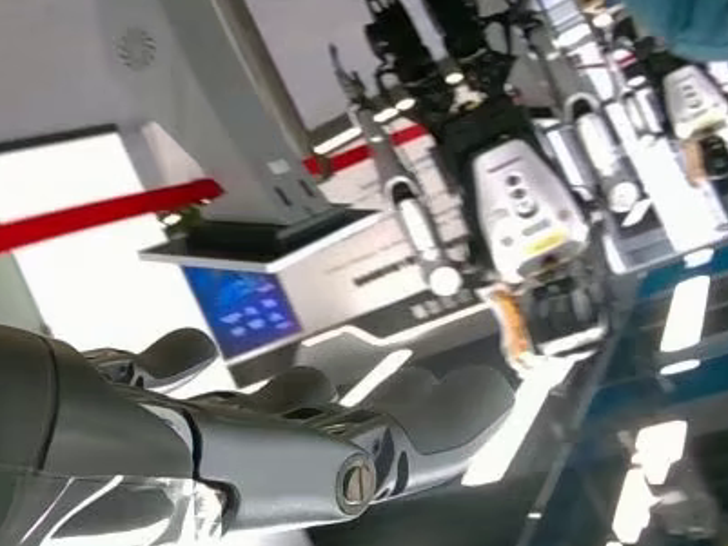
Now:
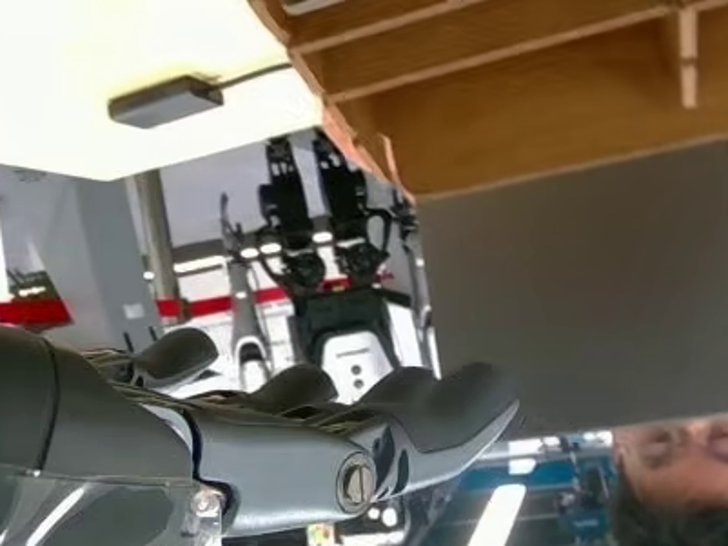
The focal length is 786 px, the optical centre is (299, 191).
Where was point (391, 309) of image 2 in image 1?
[531, 119]
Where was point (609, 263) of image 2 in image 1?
out of view
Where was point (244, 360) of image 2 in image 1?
[398, 200]
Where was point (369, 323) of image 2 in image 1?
[514, 132]
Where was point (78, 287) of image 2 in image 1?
[219, 156]
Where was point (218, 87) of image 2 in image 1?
out of view
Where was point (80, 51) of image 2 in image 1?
out of view
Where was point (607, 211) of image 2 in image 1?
out of view
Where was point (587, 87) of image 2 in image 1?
out of view
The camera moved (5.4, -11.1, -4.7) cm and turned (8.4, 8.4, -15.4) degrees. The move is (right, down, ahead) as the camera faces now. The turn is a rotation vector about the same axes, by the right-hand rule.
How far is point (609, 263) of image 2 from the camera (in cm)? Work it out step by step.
Match in image 1: out of view, so can't triangulate
Estimated depth: about 35.7 cm
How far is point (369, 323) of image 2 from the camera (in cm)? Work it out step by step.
Match in image 1: (514, 132)
Lens distortion: small
With the camera's turn undone = (514, 132) rotated by (-8.4, -8.4, 15.4) degrees = (388, 289)
Disparity in y = 289 - 323 = -34 px
Pixels from centre = 289 - 191 = 98 px
Depth = (focal length * move down - pixels from centre * move ahead) / disparity = (786 * (-11.1) - 98 * (-4.7)) / (-34) = (-8724.6 - (-460.6)) / (-34) = -8264 / (-34) = 243.1 cm
